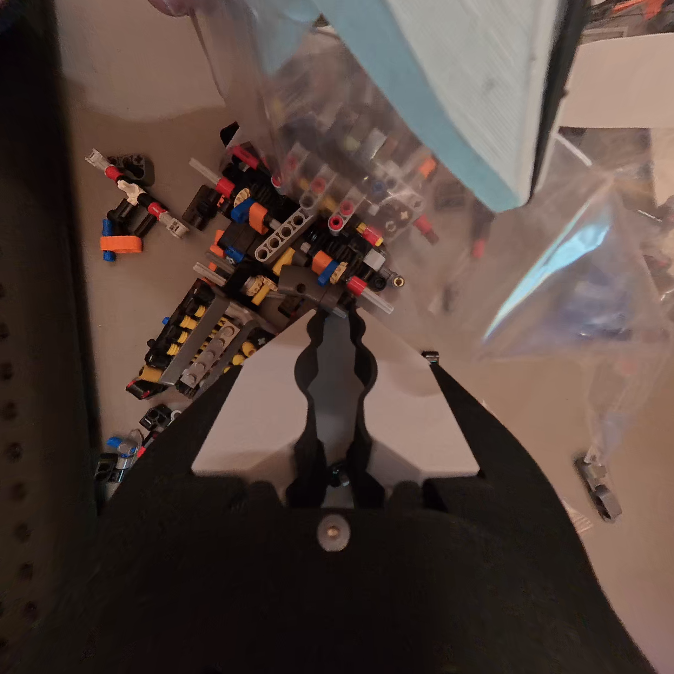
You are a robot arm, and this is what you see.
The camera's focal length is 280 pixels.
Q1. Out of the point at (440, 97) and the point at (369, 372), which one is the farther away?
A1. The point at (369, 372)

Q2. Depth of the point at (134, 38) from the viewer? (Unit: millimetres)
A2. 171mm

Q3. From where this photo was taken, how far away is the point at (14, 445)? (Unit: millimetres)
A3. 153mm

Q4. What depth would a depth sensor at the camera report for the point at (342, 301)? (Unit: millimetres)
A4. 140mm

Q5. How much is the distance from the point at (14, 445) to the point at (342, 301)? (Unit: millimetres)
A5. 193mm

